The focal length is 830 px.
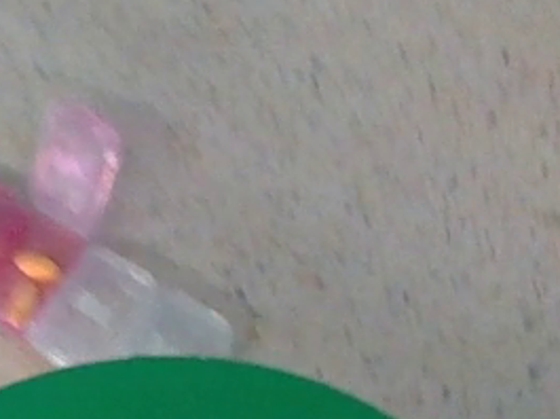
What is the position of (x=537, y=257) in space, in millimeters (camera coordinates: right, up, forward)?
(92, -18, 312)

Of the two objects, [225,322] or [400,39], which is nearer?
[225,322]

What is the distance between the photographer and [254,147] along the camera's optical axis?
0.320m

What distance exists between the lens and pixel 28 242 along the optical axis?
0.267m

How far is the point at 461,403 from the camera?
28.2 centimetres

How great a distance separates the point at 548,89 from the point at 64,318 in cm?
21.4

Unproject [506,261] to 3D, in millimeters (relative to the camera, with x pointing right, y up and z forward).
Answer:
(80, -19, 309)

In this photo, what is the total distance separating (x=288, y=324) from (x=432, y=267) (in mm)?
57

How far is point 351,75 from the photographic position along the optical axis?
0.341 meters

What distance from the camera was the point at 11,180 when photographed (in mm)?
301

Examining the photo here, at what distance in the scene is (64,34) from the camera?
1.099 ft

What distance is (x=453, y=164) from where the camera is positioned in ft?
1.072

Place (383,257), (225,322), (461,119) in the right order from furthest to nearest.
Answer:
(461,119), (383,257), (225,322)

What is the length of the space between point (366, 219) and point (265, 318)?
0.181 feet

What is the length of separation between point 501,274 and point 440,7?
122 mm

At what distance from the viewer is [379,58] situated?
34.7 cm

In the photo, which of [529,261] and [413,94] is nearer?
[529,261]

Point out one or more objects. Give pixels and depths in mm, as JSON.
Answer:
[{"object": "small pill box", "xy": [68, 276], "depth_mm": 262}]
